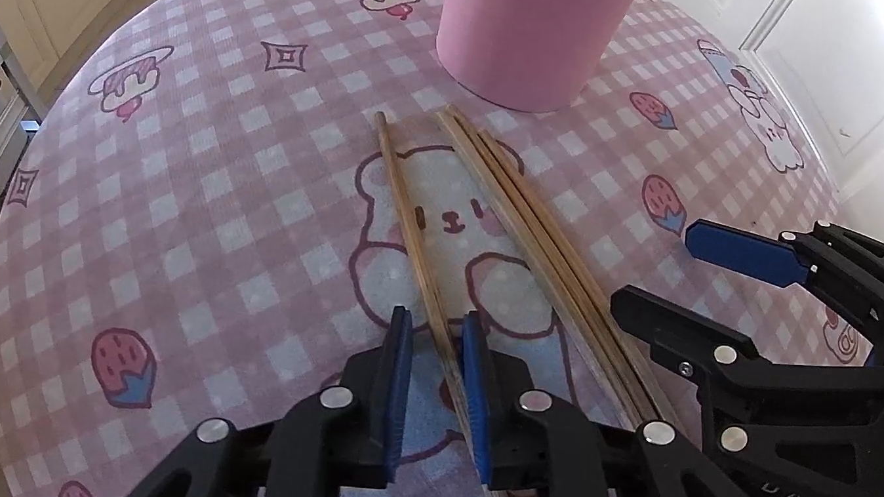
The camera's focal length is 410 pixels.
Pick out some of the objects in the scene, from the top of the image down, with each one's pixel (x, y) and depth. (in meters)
wooden chopstick: [579, 317], 0.132 m
wooden chopstick: [637, 375], 0.125 m

